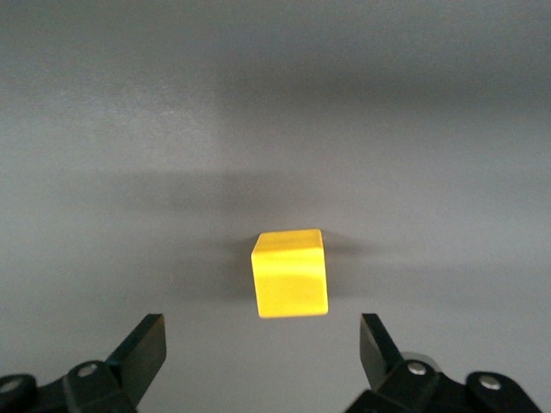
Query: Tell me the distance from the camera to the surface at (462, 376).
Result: Roughly 29.2 centimetres
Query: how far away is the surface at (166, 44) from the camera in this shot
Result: Roughly 24.7 centimetres
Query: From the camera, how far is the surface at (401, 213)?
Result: Roughly 26.4 centimetres
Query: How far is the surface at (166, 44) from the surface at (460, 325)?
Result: Roughly 32.8 centimetres
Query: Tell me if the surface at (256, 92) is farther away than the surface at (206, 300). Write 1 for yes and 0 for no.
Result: 0
